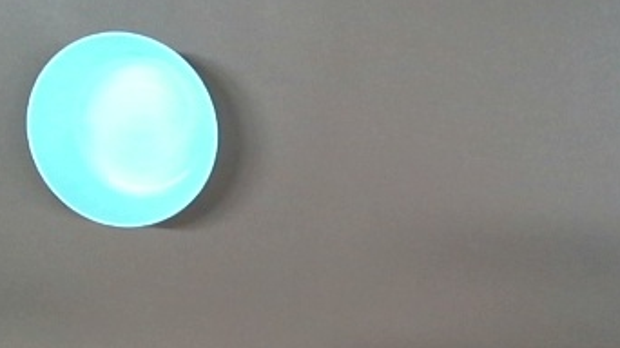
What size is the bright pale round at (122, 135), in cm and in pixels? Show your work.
Physical span ≈ 12.0 cm
Opposite edges: (122, 33), (122, 225)
Span in the image = 225 - 33 = 192 px
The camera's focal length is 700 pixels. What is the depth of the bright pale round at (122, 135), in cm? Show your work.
Distance = focal length * physical span / span in the image = 700 * 12.0 / 192 = 43.8 cm
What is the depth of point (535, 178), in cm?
47.6
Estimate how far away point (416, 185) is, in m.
0.480
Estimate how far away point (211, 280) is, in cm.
50.2
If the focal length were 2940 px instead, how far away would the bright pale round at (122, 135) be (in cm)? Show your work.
Distance = focal length * physical span / span in the image = 2940 * 12.0 / 192 = 183.8 cm
